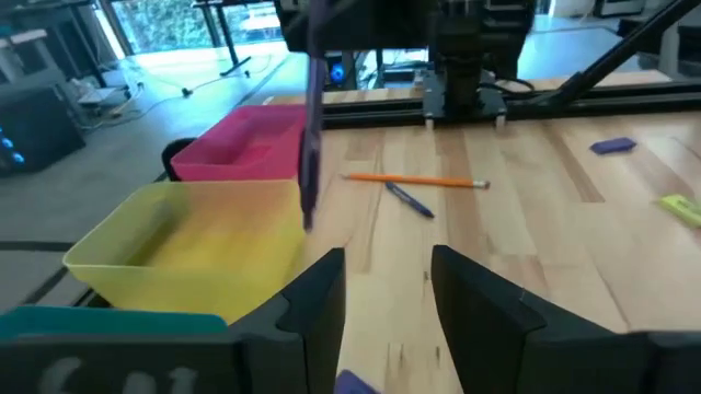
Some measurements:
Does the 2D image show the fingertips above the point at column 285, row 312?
Yes
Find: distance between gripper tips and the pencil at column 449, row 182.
About 13.5in
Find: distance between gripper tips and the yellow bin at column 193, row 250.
About 13.4in
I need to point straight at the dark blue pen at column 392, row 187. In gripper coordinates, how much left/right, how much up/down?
Right: 1.4in; down: 3.1in
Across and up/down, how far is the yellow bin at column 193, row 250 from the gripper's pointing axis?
Left: 7.4in; down: 5.1in
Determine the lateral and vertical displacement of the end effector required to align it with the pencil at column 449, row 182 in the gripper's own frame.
Right: 4.1in; down: 2.8in
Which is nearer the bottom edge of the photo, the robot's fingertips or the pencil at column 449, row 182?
The robot's fingertips
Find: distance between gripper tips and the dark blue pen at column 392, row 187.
About 13.2in
